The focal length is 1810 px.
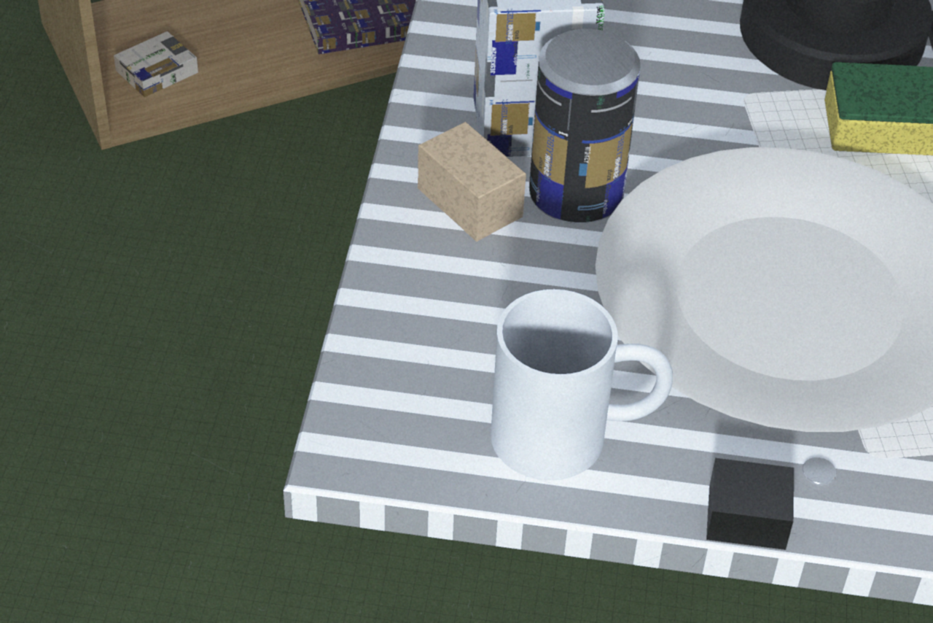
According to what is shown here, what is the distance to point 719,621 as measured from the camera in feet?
6.013

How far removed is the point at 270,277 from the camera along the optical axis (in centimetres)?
214.6

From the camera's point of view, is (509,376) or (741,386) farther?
(741,386)

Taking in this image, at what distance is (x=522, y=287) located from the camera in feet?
3.927

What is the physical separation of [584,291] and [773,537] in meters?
0.229

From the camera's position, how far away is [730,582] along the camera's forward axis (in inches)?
73.47

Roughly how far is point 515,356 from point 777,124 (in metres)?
0.340

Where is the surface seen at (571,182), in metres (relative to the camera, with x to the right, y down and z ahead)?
(0.070, -0.086, 1.207)

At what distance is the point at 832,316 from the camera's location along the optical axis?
46.51 inches

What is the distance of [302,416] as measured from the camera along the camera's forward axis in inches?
78.79

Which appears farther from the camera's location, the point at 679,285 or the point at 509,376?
the point at 679,285

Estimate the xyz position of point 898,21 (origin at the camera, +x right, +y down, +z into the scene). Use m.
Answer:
(0.322, -0.216, 1.349)

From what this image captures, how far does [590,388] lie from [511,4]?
0.298 m

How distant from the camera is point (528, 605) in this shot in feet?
6.035

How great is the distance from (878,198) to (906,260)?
2.16 inches

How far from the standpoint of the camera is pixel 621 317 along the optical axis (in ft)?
3.793

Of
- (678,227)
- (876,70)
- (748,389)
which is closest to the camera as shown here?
(748,389)
